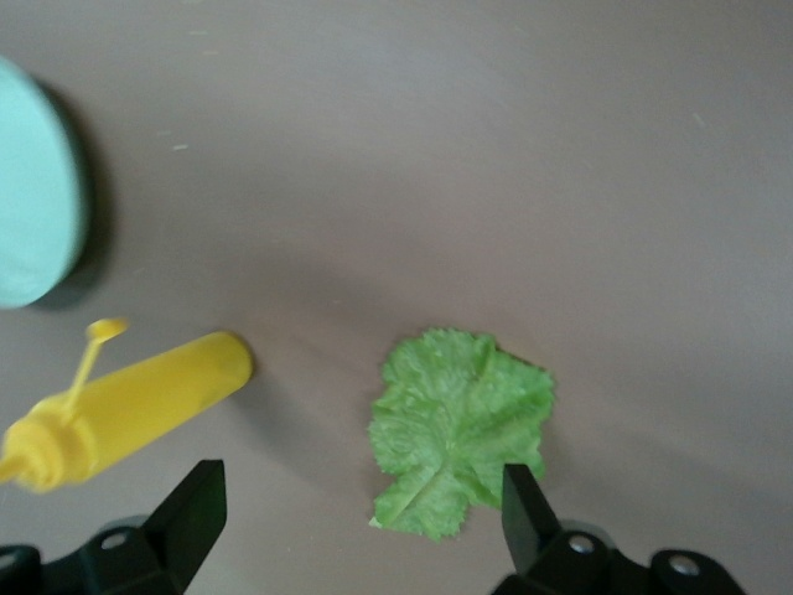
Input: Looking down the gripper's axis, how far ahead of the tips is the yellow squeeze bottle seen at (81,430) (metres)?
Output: Around 0.060 metres to go.
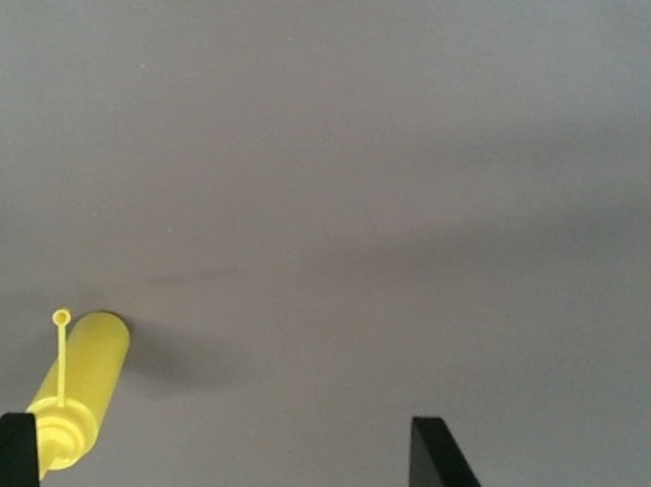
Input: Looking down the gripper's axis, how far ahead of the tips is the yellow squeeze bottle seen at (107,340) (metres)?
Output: Around 0.297 metres to go.
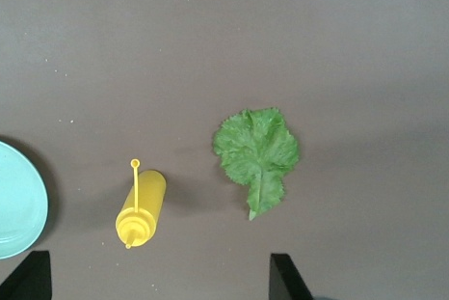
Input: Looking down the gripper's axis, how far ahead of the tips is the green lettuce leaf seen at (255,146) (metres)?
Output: Around 0.380 metres to go.
